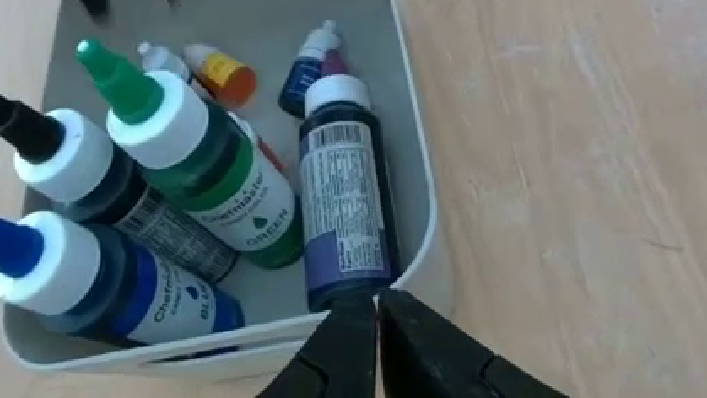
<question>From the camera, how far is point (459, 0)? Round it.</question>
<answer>Approx. 26 centimetres</answer>
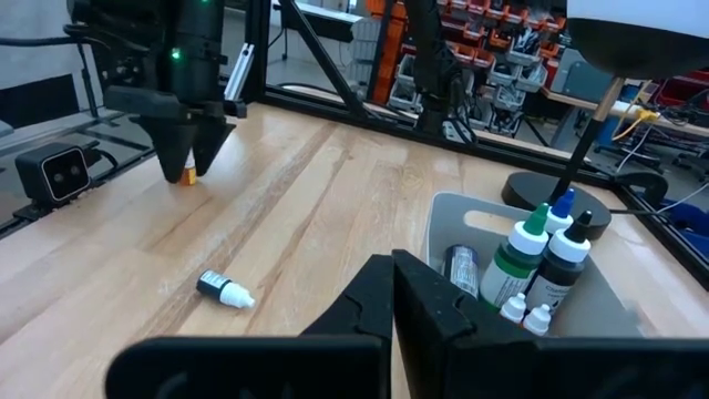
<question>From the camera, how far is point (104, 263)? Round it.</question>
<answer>Approx. 30 centimetres</answer>
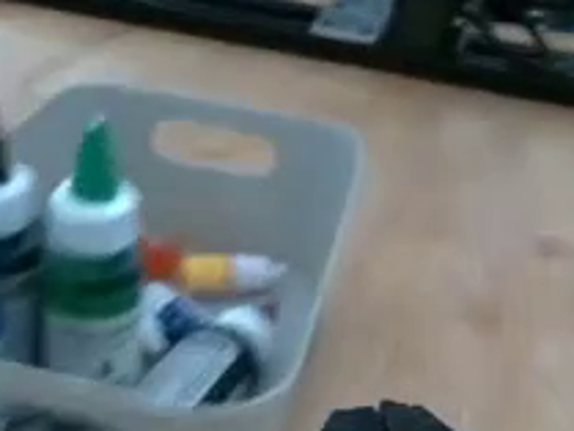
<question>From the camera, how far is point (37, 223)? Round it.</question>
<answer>Approx. 29 centimetres</answer>
